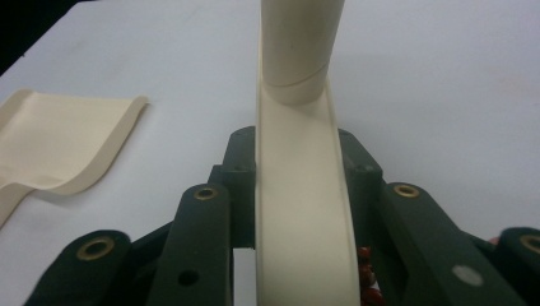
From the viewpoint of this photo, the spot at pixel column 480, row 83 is 17.9 cm away.
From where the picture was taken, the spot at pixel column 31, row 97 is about 30.5 cm away.
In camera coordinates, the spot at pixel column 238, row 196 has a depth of 8.0 cm.
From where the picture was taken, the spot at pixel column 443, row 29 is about 21.2 cm away.
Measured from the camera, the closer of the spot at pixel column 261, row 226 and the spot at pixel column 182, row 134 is the spot at pixel column 261, row 226.
